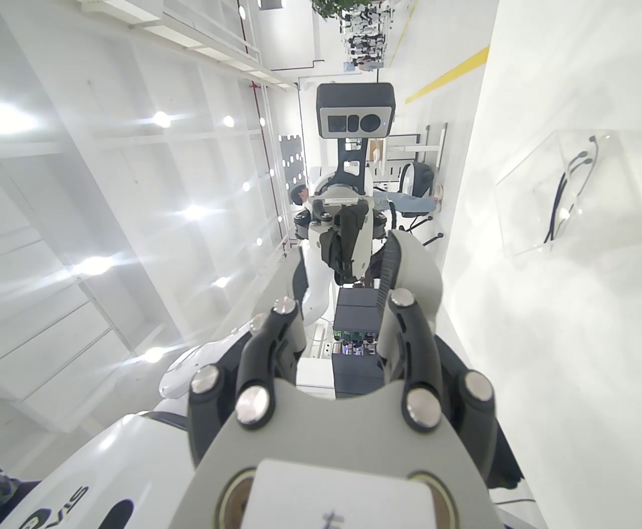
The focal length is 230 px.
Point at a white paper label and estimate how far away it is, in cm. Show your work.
Location: (291, 495)
Edge pixels: (251, 494), (431, 494)
Span in pixels = 431 - 251 = 180 px
Actual span ≈ 3.7 cm
Depth = focal length * actual span / span in pixels = 230 * 3.7 / 180 = 4.7 cm
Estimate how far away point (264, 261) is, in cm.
605.2
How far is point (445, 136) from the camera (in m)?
2.405
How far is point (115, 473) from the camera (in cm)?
28.8
